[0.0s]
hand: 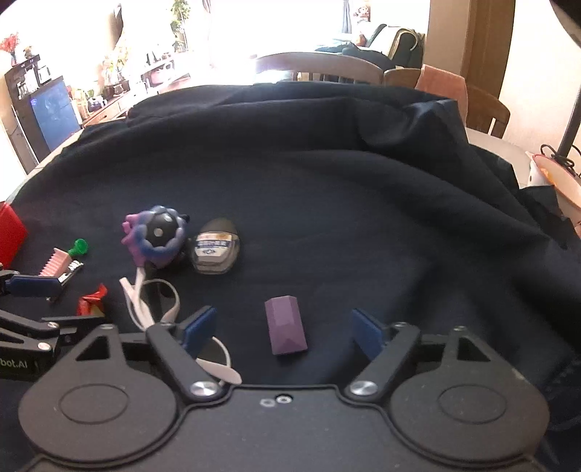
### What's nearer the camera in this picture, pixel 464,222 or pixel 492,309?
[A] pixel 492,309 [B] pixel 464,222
[A]

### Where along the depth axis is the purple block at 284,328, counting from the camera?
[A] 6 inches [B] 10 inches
[A]

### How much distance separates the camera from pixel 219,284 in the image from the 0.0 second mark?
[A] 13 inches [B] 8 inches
[B]

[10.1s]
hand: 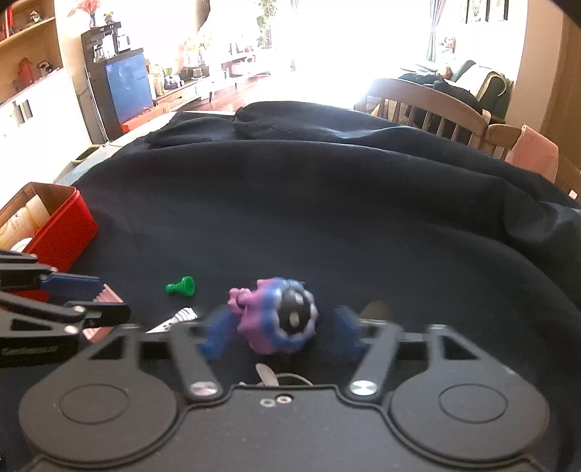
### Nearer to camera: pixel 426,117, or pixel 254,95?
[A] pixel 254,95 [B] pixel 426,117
[B]

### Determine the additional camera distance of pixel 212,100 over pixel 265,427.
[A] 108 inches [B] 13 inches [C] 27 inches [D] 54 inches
[A]

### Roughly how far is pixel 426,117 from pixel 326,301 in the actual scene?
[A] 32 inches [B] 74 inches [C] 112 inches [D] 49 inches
[A]

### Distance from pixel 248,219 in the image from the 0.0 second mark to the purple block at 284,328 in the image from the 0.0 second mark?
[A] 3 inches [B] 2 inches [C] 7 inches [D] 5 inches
[D]

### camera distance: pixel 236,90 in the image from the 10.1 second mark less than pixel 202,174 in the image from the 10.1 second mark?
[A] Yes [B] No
[B]

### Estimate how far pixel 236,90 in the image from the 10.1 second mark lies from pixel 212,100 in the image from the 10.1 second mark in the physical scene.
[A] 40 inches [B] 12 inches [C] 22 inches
[C]

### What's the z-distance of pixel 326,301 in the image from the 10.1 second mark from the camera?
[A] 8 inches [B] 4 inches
[A]

